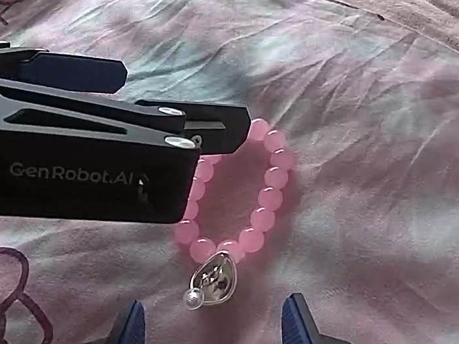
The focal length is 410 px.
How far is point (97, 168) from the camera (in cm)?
8.3
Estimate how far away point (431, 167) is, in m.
0.192
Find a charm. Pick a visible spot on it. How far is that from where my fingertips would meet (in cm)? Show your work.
Where the fingertips would meet: at (217, 314), depth ≈ 12.9 cm
Charm: at (212, 282), depth ≈ 17.6 cm
Ahead = object depth - fingertip depth = 17.6 - 12.9 = 4.7 cm
Right of the fingertips ≈ -0.2 cm
Down from the fingertips ≈ -0.1 cm
Total distance = √(ahead² + right² + down²) = √(4.7² + (-0.2)² + (-0.1)²) = 4.7 cm
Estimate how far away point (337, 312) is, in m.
0.164
